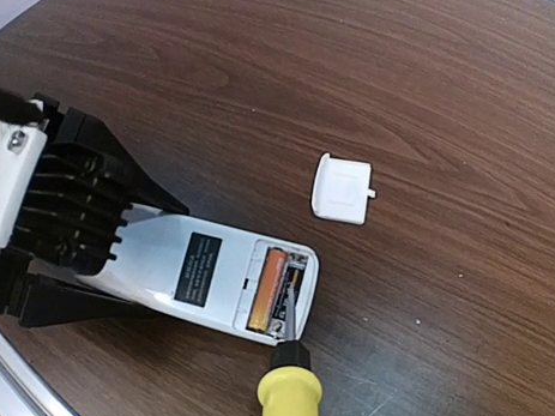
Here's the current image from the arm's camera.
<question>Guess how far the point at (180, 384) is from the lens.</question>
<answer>20.6 cm</answer>
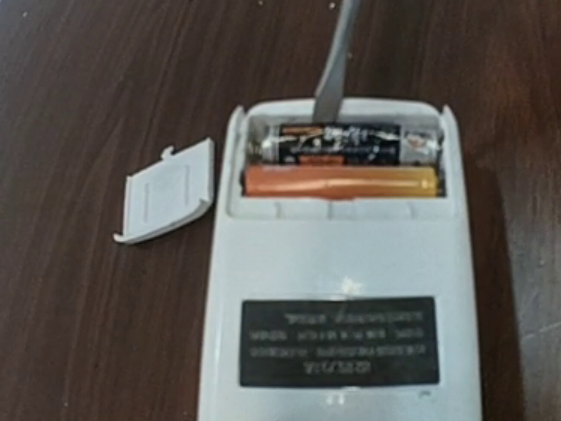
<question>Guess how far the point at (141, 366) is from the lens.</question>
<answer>18.1 cm</answer>
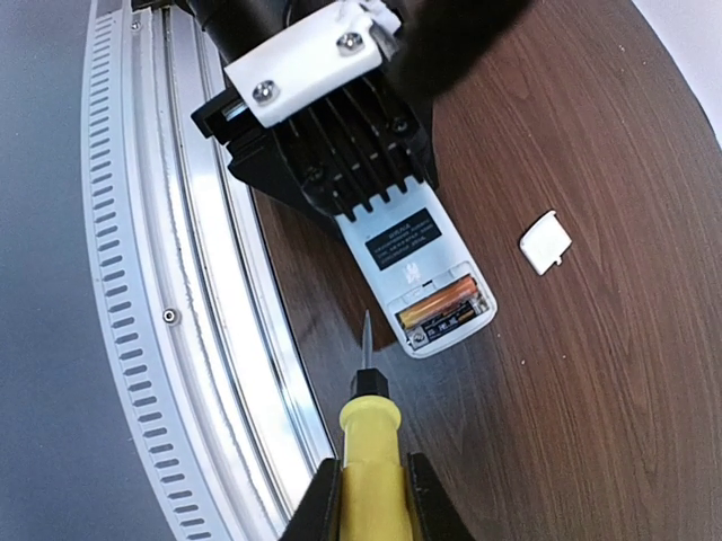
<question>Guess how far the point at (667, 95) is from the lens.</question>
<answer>40.4 cm</answer>
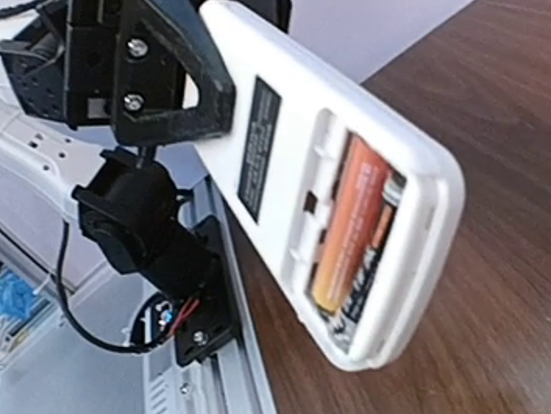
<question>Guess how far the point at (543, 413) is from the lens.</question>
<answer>23.1 cm</answer>
